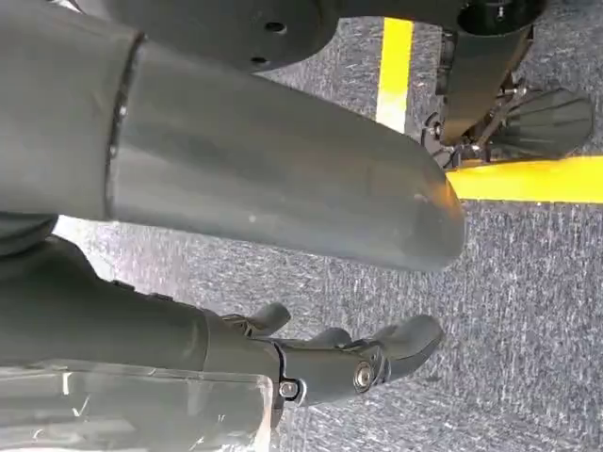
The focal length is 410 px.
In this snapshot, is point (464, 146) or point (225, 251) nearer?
point (464, 146)

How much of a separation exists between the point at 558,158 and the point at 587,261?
133mm

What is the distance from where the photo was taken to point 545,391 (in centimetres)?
50.1

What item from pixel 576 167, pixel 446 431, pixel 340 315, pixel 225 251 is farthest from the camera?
pixel 225 251

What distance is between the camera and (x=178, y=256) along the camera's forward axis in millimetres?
1113

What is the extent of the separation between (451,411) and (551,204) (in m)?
0.330

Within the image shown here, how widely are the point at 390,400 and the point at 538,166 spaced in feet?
1.408

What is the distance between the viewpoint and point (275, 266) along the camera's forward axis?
0.863 meters

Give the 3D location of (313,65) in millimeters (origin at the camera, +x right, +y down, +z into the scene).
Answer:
(25, -317, 806)

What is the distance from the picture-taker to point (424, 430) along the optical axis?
0.615 meters

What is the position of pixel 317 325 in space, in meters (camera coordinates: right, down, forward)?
(0.031, 0.191, 0.780)

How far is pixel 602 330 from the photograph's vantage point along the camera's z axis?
459 millimetres

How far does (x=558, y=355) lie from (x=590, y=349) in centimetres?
3.7

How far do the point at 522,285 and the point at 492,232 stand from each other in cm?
8.3

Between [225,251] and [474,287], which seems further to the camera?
[225,251]

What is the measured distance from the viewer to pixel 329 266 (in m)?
0.766

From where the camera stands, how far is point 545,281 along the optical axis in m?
0.504

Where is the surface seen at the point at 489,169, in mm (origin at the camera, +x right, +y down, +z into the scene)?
(268, -80, 561)

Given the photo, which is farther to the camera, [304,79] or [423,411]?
[304,79]

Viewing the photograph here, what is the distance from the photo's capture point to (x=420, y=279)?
2.076ft

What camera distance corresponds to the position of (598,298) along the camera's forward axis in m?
0.463

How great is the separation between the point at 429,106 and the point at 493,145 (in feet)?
0.465

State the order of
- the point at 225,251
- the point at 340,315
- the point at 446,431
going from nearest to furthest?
the point at 446,431, the point at 340,315, the point at 225,251
